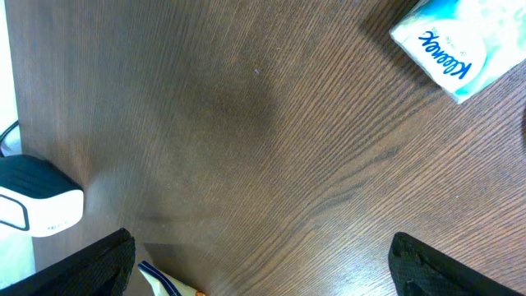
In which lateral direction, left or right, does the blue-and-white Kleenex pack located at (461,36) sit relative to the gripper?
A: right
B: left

A

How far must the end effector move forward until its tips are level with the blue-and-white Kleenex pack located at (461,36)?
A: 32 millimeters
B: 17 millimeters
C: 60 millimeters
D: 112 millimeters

C

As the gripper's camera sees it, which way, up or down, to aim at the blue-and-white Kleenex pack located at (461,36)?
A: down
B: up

B

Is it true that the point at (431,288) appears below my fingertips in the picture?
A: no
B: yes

B

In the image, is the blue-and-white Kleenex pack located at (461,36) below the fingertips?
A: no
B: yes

A

